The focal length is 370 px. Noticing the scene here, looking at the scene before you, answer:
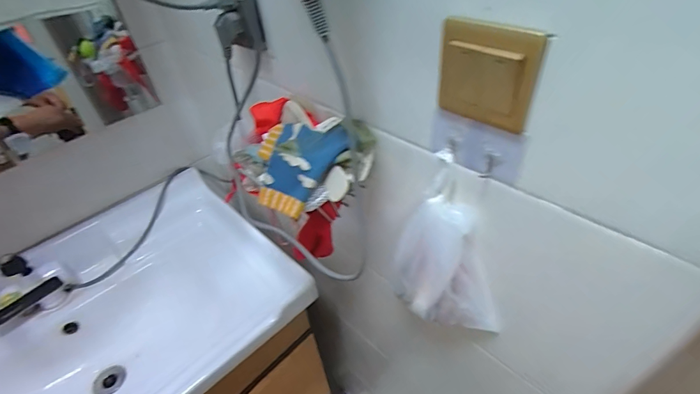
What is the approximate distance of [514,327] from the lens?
1.609ft

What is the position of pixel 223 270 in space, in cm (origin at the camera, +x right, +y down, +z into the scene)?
(-30.8, 17.9, 90.3)

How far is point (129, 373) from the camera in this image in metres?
0.829

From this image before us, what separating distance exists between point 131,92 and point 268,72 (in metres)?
0.677

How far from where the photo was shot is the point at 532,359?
0.494 m

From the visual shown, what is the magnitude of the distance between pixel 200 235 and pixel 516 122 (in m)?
0.824

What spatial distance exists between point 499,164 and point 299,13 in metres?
0.312

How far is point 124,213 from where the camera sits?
88.9 cm

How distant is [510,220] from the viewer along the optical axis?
417 millimetres

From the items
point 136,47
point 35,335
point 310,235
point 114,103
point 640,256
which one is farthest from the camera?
point 114,103

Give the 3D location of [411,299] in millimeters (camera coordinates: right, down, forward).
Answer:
(85, 141, 512)

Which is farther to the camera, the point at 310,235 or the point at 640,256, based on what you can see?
the point at 310,235

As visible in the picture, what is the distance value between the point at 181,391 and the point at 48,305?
427 mm

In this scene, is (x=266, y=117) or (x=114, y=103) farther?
(x=114, y=103)

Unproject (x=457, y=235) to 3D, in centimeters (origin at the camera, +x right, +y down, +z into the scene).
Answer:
(12.5, 4.5, 43.0)

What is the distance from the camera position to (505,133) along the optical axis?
33.6cm

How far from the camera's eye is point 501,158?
35.3 centimetres

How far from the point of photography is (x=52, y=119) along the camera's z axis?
1.166 m

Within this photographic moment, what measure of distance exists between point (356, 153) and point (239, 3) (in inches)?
10.73

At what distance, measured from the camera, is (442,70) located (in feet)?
1.126

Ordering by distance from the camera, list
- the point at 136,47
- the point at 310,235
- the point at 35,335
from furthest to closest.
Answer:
the point at 136,47 → the point at 35,335 → the point at 310,235

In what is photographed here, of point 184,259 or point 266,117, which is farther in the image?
point 184,259

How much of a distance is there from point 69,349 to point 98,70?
2.204 ft
